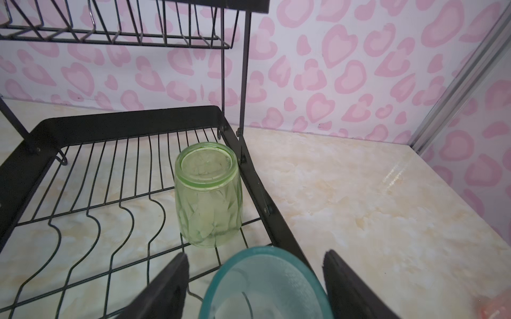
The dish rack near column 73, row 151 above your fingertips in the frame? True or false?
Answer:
True.
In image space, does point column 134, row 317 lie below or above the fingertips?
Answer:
In the image, point column 134, row 317 is below the fingertips.
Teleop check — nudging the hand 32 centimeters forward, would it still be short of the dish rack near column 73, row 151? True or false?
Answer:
False
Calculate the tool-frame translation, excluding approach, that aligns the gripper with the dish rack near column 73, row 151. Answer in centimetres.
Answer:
Shift 33.1 centimeters left and 4.3 centimeters down.
